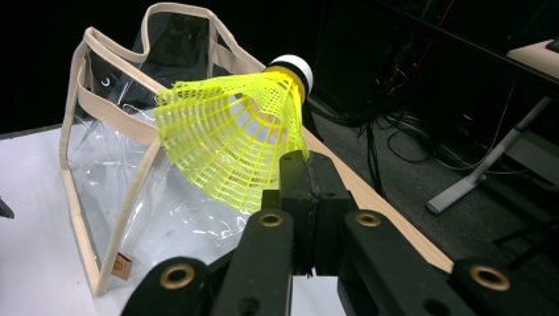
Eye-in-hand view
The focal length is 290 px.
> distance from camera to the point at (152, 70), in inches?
It's about 16.5 in away.
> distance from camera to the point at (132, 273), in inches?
It's about 12.5 in away.
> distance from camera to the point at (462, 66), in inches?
It's about 57.2 in away.
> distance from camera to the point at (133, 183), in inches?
It's about 10.0 in away.
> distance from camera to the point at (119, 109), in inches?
It's about 10.8 in away.
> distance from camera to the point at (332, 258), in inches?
It's about 3.2 in away.
